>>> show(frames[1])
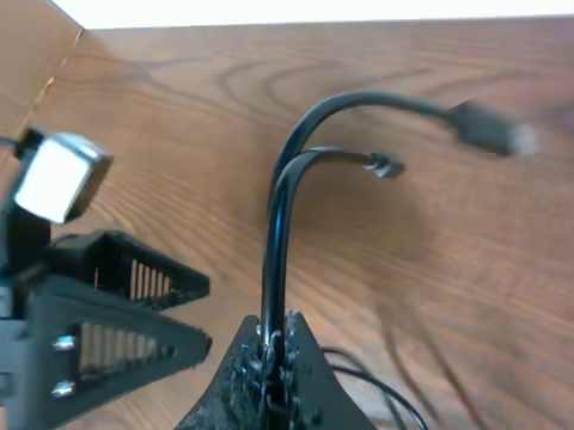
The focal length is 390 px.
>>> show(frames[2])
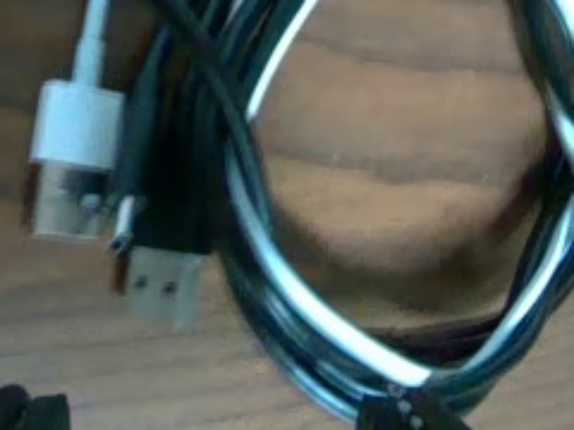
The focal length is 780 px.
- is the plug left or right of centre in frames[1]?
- Right
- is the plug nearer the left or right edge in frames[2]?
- Left
